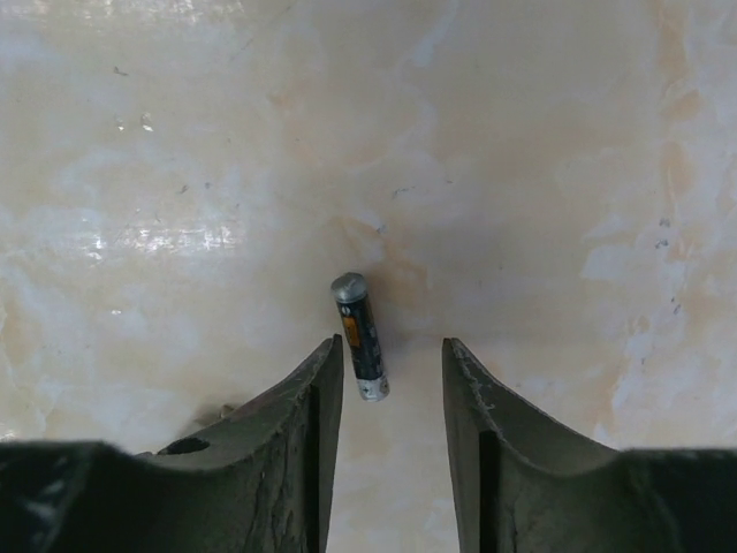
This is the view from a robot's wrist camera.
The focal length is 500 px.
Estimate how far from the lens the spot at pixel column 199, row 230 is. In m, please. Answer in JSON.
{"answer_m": 0.143}

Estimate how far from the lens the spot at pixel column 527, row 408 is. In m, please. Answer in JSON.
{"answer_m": 0.092}

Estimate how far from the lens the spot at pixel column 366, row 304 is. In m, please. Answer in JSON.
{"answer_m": 0.151}

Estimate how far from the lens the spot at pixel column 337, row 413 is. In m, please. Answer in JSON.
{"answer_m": 0.135}

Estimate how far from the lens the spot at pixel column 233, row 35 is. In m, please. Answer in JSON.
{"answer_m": 0.122}

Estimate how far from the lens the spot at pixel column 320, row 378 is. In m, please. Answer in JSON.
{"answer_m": 0.109}

